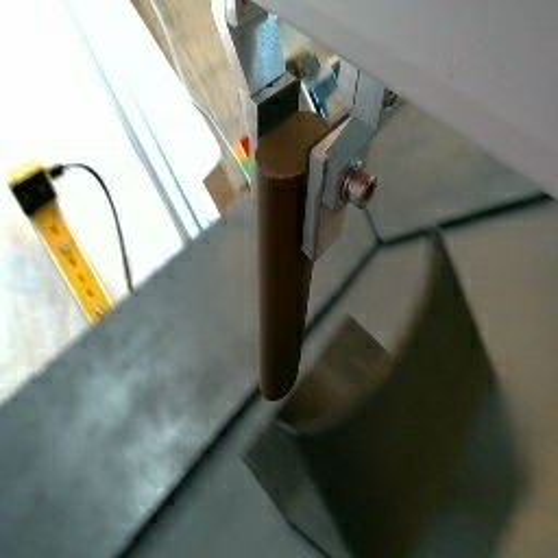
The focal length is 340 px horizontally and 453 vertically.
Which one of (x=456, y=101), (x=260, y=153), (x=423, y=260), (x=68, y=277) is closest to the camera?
(x=456, y=101)

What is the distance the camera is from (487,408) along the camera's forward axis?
18.3 cm

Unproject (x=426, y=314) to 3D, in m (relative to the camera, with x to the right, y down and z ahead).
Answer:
(0.078, 0.013, 0.172)

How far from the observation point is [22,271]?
1.564 ft

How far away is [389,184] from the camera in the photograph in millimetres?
465

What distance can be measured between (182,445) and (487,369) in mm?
271

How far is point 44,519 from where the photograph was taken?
0.309 meters

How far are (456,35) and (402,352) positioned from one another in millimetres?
119

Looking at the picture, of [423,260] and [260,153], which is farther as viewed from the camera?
[423,260]

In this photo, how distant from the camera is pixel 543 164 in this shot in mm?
59

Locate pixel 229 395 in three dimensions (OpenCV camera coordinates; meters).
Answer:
(-0.045, 0.091, 0.363)

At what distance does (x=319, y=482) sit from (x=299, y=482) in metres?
0.091

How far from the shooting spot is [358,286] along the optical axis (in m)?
0.419

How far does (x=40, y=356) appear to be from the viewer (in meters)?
0.479

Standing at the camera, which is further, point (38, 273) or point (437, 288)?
point (38, 273)

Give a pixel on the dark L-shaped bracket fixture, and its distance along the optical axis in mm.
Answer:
(404, 404), 159 mm

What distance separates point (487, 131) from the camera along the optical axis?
0.063 metres

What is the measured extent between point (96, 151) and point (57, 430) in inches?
12.84
